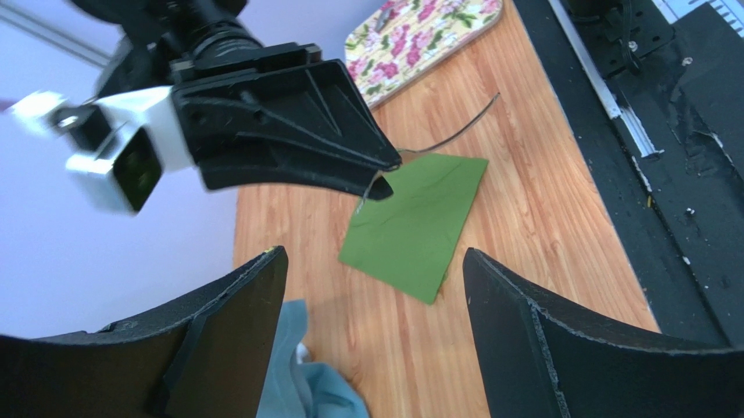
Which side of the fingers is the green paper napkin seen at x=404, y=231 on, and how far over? From here, 3.7 cm to the right.
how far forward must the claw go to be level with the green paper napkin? 24.1 cm from the fingertips.
